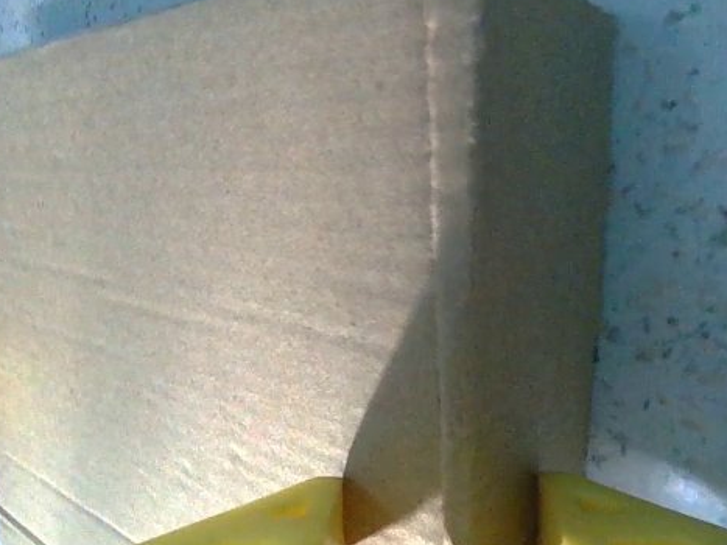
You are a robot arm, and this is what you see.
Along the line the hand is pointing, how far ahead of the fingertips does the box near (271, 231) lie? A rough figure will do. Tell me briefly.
Something like 16 mm.
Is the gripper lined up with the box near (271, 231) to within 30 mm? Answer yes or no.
No.
